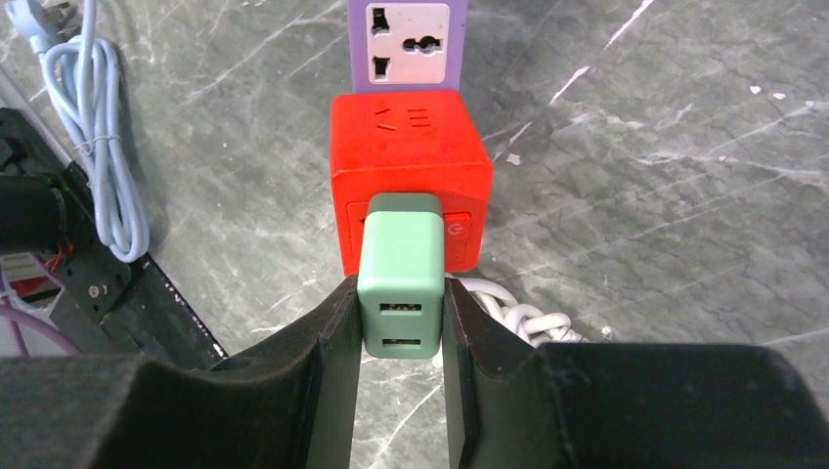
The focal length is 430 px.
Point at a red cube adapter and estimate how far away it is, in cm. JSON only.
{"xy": [407, 146], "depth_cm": 15.5}
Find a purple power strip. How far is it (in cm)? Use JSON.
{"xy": [358, 21], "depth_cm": 16.4}
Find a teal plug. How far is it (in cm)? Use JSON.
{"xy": [401, 258], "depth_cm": 12.8}
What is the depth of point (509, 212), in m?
0.252
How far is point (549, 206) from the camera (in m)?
0.245
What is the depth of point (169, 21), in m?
0.315
